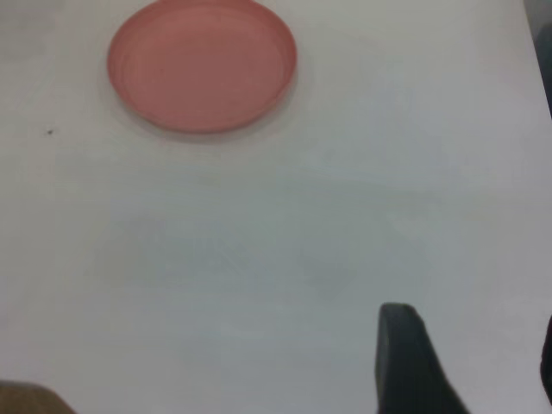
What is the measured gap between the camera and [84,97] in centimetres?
56.2

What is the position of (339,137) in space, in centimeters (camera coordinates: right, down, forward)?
(7.0, -7.6, 54.0)

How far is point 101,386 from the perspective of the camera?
0.413 metres

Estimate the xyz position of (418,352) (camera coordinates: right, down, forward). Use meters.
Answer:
(0.028, 0.027, 0.100)

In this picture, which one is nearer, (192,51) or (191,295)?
(191,295)

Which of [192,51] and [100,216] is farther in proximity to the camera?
[192,51]

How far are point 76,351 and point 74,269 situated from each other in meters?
0.073

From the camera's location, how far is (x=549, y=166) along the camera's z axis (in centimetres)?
52.4

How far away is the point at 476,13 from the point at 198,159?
38.6cm

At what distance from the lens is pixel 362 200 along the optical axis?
502 mm

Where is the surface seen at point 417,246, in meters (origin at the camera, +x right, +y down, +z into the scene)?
(0.132, 0.032, 0.478)

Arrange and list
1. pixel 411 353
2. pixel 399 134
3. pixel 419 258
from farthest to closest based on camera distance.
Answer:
pixel 399 134
pixel 419 258
pixel 411 353

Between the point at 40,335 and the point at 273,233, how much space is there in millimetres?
213

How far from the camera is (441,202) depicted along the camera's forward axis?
502mm

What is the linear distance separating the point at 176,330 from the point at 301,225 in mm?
146

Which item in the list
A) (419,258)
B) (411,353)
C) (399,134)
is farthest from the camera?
(399,134)

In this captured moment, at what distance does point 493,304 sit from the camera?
0.451 m

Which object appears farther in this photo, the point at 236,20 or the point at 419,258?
the point at 236,20

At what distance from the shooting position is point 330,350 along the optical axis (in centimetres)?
42.9

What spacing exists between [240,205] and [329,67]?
0.668 ft

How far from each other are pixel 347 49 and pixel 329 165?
0.536ft

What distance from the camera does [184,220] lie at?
489mm

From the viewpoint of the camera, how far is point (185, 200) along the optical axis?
0.500 meters
